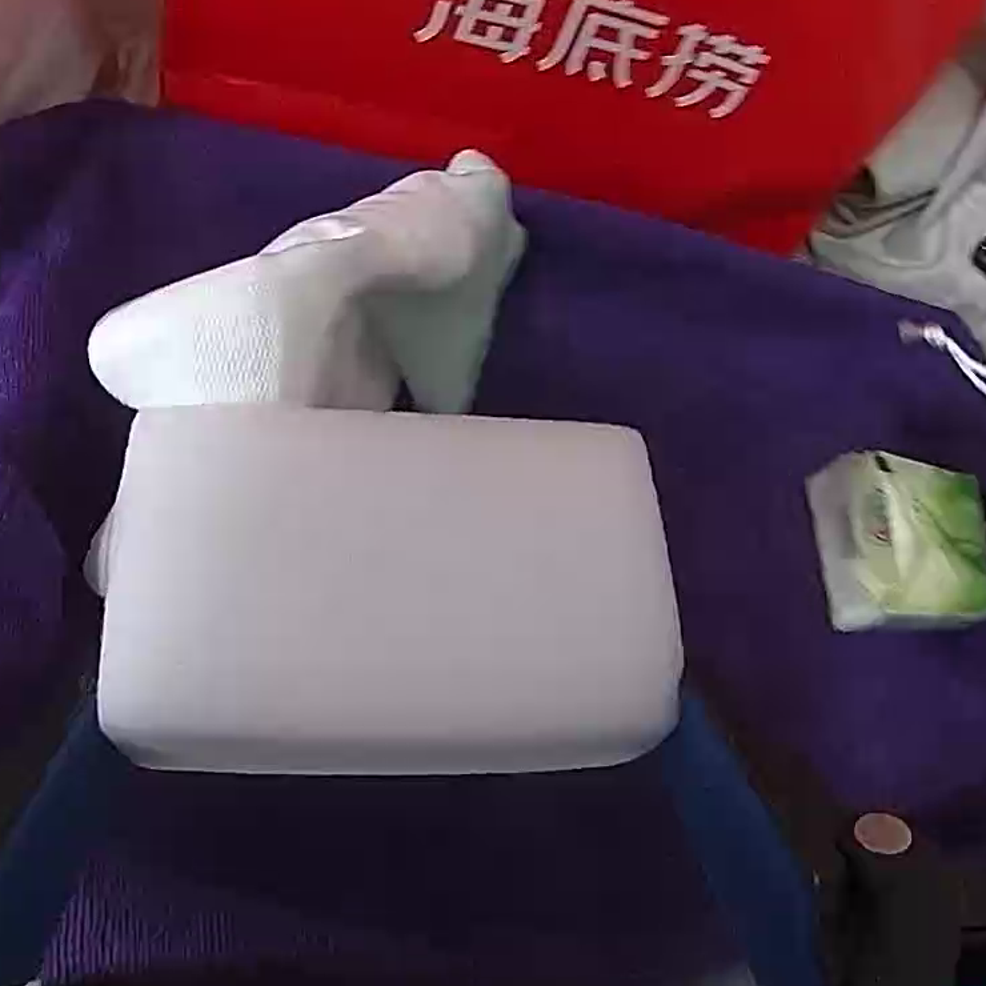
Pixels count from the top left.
From the viewpoint of this photo, the purple towel at (x=484, y=894) is 16.5 cm away.
A grasp on the white foam block at (x=328, y=588) requires a jaw opening of about 5.0 cm.
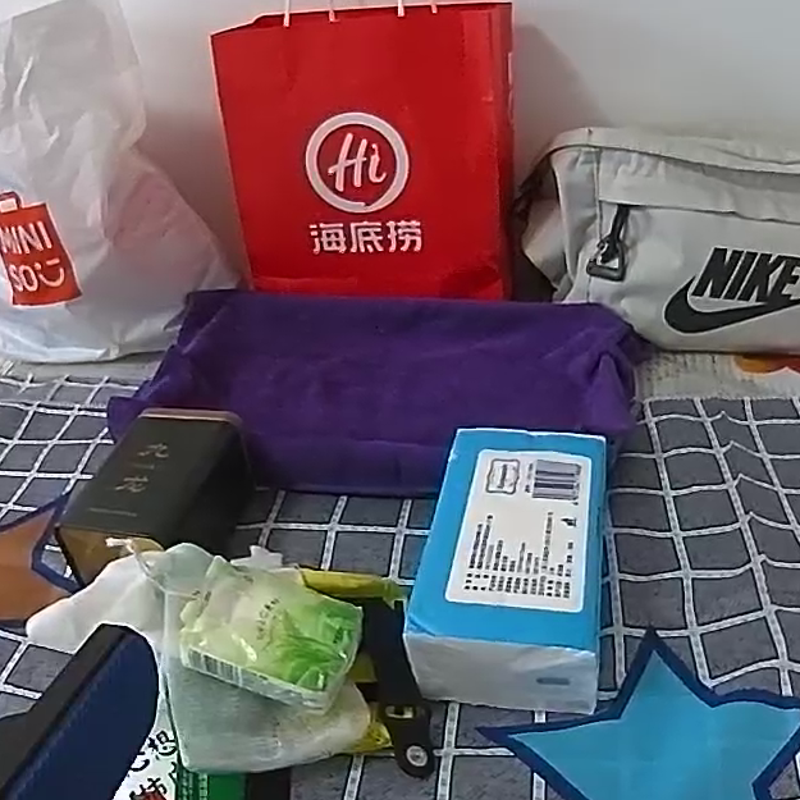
From the viewpoint of this photo, the blue tissue pack at (x=508, y=590) is 36.5 cm away.
A grasp on the blue tissue pack at (x=508, y=590) requires a jaw opening of about 8.9 cm.
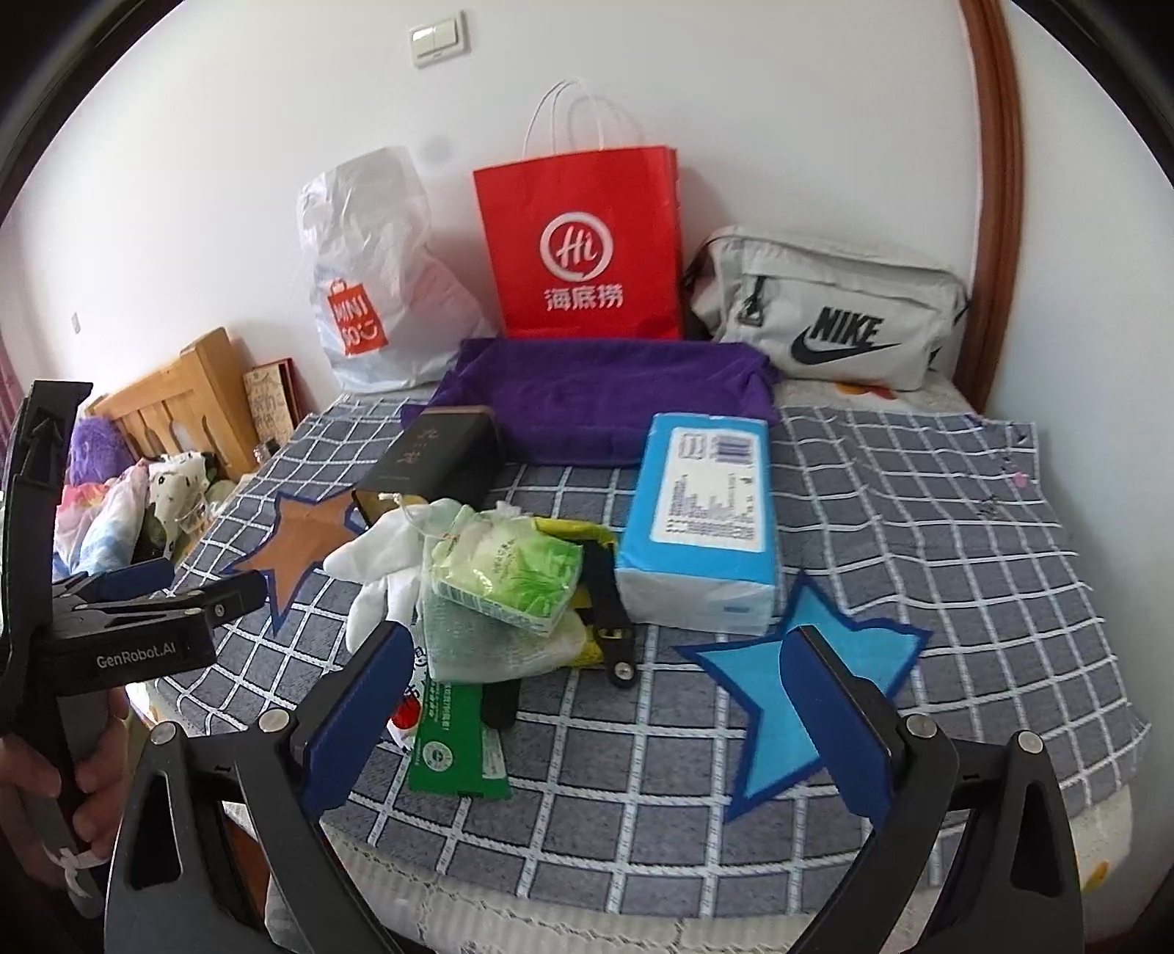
From the viewpoint of this photo, the blue tissue pack at (x=695, y=561) is 23.6 cm away.
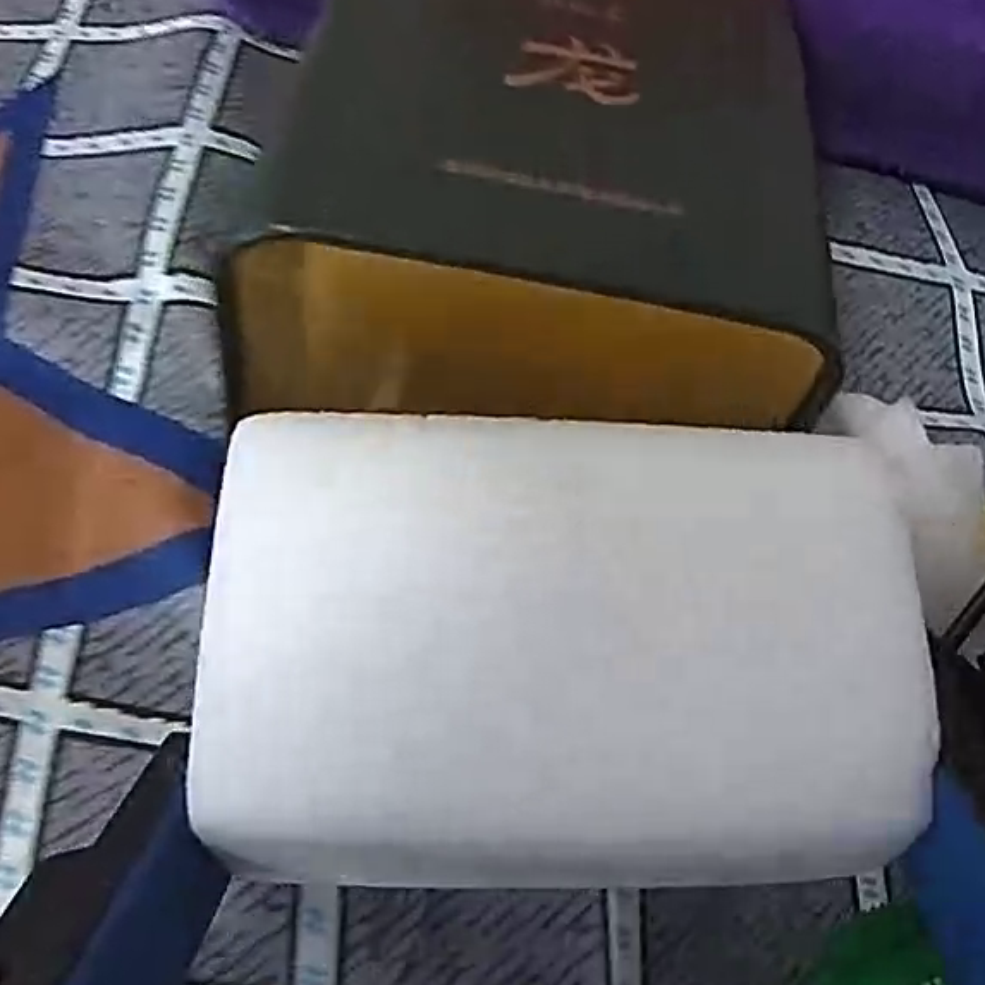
From the viewpoint of this photo, the white foam block at (x=483, y=648) is 10.3 cm away.
